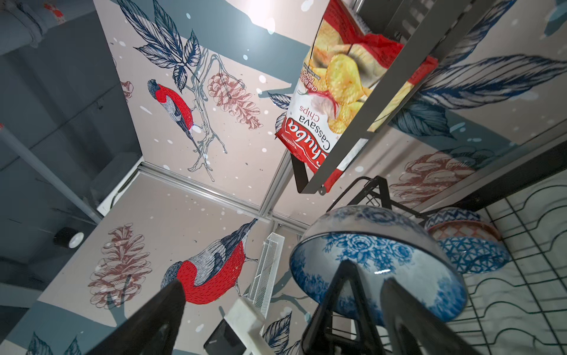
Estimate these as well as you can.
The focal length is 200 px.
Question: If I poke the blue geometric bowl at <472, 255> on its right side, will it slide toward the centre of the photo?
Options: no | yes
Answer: yes

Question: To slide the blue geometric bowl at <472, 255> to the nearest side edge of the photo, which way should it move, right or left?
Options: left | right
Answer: right

